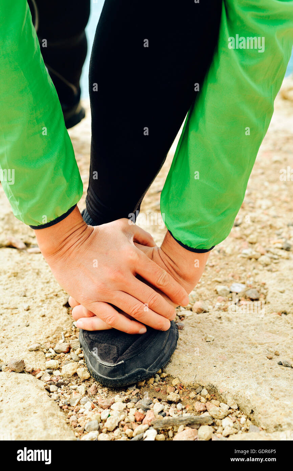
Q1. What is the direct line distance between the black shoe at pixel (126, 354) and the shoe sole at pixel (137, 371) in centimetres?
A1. 2.2 cm.

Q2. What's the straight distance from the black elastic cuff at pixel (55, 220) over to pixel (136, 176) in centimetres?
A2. 11.2 cm.

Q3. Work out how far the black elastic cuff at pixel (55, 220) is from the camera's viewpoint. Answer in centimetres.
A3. 55.2 cm.

